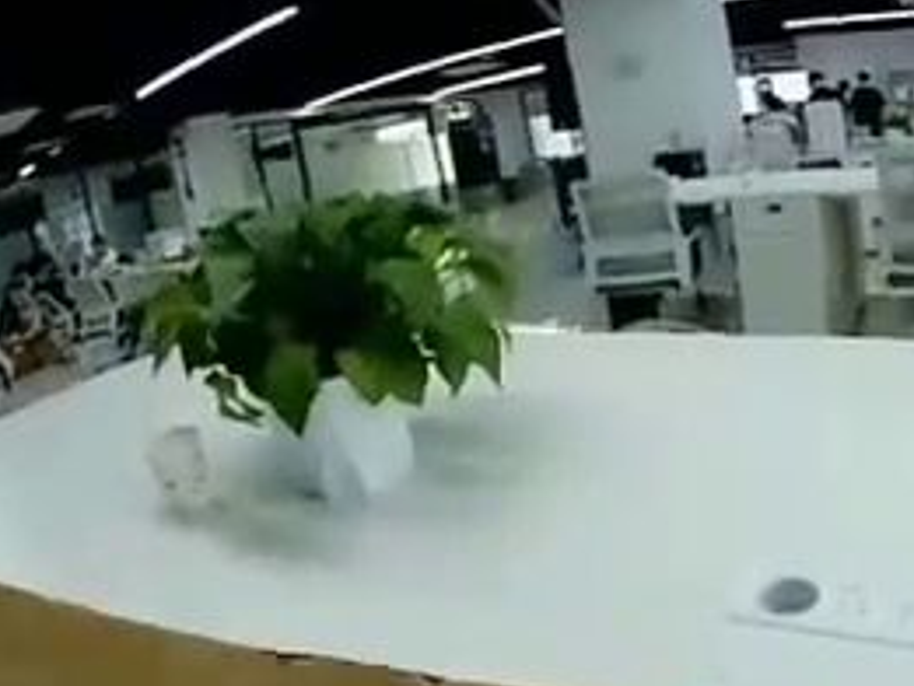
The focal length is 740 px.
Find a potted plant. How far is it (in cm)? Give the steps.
Location: (316, 313)
Edges: (226, 221), (430, 386)
Span in pixels = √((430 - 226)² + (386 - 221)²) = 262 px
Real span ≈ 24.4 cm
Distance = focal length · real span / span in pixels = 740 · 24.4 / 262 = 68.9 cm
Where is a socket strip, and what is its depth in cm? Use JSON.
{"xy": [852, 610], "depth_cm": 42.1}
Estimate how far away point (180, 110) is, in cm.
571.7
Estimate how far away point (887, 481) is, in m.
0.560
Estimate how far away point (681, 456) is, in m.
0.693
